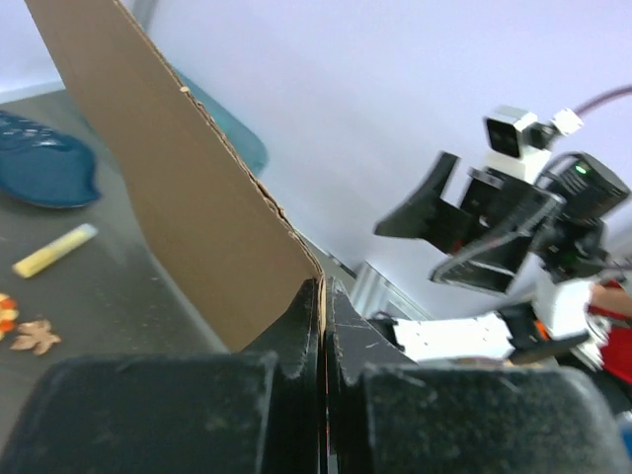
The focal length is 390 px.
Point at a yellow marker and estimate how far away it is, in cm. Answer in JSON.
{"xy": [49, 254], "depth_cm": 52.9}
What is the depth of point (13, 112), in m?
0.643
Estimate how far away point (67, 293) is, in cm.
52.4
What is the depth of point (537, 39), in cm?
60.6
